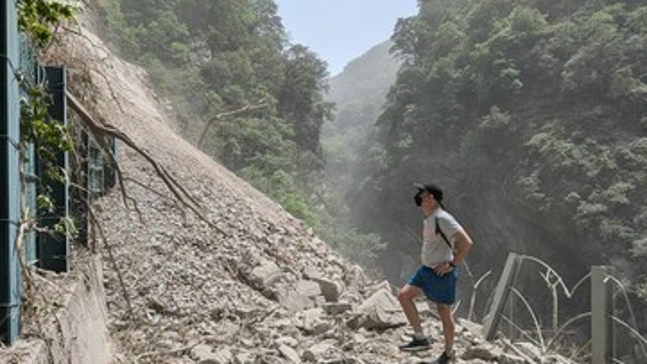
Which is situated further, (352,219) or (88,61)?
(352,219)

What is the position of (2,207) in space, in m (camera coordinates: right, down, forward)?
(-1.31, 0.10, 2.02)

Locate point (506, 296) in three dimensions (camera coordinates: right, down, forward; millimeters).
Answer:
(1720, 1095, 5000)

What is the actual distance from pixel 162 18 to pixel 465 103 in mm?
21555

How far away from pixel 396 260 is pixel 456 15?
2064cm

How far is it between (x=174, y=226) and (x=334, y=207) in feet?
106

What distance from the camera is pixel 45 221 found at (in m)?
3.64

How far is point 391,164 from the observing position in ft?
135

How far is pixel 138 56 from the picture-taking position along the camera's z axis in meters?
27.2

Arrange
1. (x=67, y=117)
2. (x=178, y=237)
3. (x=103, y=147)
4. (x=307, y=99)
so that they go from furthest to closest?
(x=307, y=99), (x=178, y=237), (x=67, y=117), (x=103, y=147)

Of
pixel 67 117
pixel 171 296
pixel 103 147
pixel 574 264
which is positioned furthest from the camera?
pixel 574 264

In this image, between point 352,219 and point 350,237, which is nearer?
point 350,237

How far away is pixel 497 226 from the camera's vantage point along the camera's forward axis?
34.5m

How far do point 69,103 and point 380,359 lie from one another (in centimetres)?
305

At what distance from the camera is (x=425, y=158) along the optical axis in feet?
128

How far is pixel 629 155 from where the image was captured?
28598 millimetres

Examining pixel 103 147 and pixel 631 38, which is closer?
pixel 103 147

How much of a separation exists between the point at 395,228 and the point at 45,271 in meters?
39.3

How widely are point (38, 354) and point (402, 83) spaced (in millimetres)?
42182

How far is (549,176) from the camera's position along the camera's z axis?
30605 millimetres

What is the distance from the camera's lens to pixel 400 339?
4753mm

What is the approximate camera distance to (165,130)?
1106 centimetres

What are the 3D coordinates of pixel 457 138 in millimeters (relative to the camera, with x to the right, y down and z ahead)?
(9421, -2981, 37726)
